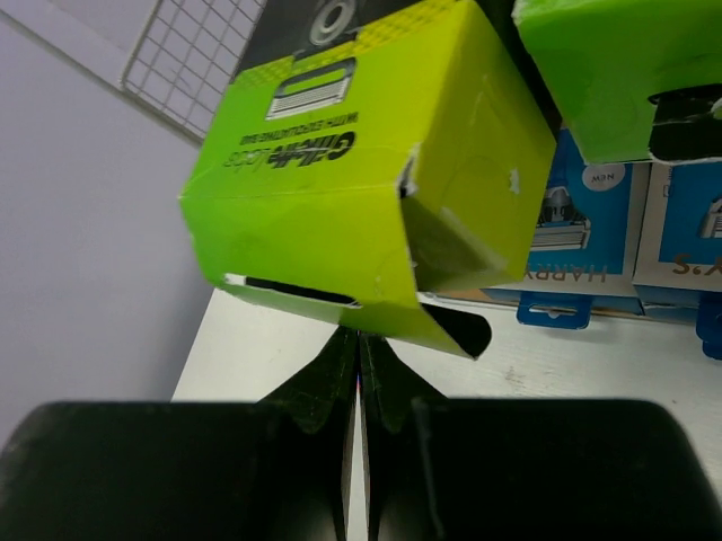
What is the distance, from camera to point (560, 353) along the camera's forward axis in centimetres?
34.4

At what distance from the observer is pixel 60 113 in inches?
21.61

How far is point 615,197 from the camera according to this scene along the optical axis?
0.312 meters

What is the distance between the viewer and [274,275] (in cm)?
11.6

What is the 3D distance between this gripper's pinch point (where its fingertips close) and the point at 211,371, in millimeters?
521

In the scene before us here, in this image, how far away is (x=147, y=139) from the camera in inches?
24.81

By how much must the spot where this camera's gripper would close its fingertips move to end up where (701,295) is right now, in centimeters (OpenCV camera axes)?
(18.9, -0.4, 8.9)

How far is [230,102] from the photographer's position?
146 millimetres

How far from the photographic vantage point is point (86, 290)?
0.596m

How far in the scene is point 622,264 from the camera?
293 millimetres

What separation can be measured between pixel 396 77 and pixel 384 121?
11mm

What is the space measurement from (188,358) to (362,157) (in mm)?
641

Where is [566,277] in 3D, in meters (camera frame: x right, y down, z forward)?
(0.147, 0.006, 0.313)

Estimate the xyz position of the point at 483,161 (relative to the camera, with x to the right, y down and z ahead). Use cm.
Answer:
(2.7, -2.3, 9.5)

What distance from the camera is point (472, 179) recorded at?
92 mm

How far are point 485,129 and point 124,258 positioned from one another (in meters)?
0.644

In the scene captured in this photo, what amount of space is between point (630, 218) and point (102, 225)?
614 millimetres

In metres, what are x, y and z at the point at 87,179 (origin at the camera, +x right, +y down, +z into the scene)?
(-0.358, -0.118, 0.581)

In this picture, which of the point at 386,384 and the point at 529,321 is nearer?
the point at 386,384

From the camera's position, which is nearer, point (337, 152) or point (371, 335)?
point (337, 152)

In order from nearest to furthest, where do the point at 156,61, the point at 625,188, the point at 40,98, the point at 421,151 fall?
the point at 421,151 → the point at 156,61 → the point at 625,188 → the point at 40,98

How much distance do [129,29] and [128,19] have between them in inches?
0.93

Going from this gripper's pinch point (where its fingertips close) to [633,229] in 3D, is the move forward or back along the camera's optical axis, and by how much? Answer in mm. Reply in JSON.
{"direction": "forward", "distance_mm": 147}

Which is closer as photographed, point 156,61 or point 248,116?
point 248,116

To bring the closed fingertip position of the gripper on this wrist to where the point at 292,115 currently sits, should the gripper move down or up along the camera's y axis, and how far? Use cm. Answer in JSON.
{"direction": "up", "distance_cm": 5.9}

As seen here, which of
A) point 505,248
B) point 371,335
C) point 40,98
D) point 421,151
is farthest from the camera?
point 40,98

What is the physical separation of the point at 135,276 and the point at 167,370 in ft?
0.516
